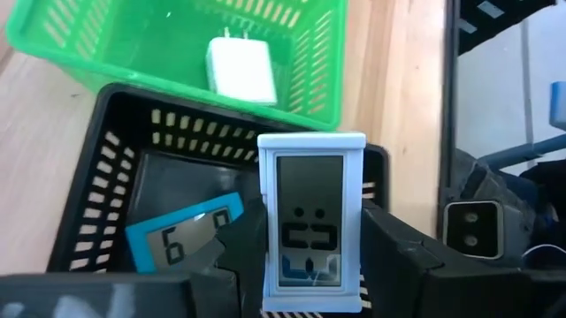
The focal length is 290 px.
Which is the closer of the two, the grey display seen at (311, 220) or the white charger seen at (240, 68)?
grey display
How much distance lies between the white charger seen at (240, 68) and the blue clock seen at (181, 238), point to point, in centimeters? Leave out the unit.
10.5
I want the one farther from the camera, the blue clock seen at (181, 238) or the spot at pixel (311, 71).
spot at pixel (311, 71)
